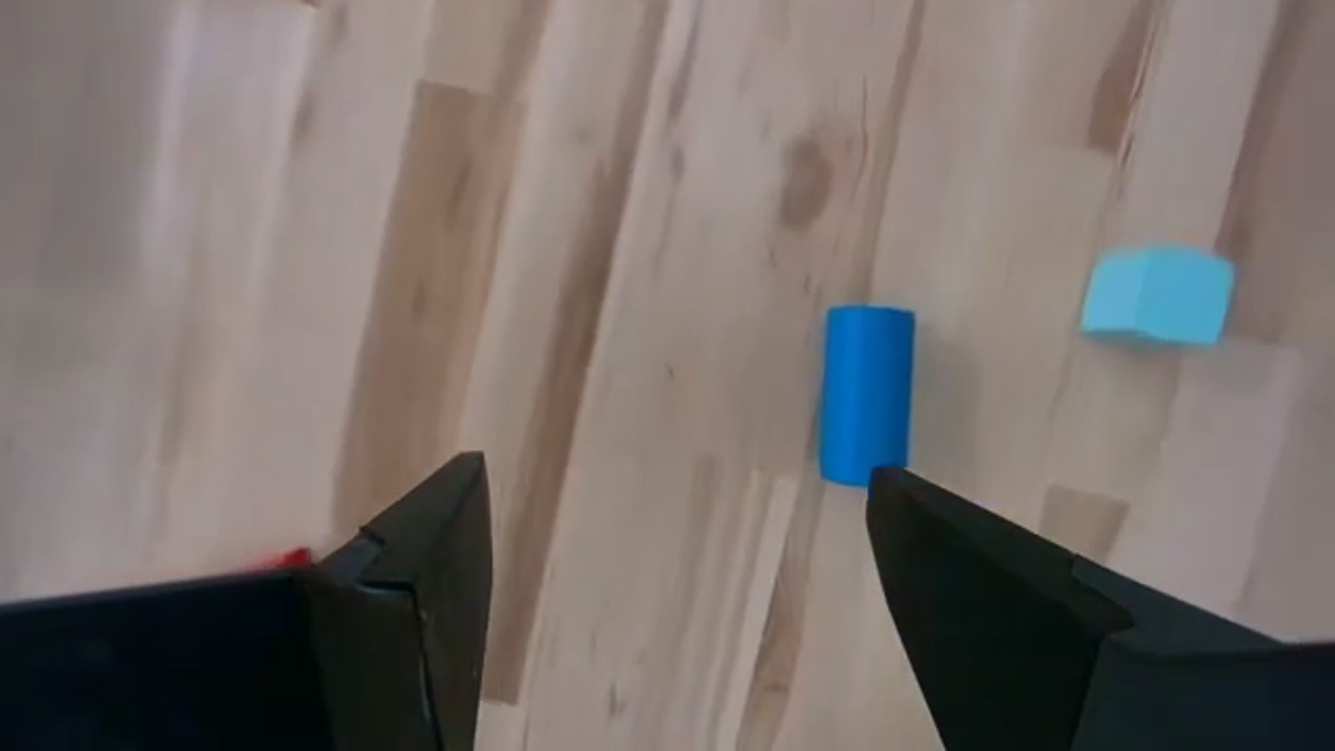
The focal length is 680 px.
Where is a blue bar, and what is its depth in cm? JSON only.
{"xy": [866, 393], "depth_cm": 23.3}
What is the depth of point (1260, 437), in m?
0.262
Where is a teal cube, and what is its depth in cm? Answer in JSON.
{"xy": [1158, 293], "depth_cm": 23.3}
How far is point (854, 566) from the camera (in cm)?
26.6
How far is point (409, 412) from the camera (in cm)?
26.3
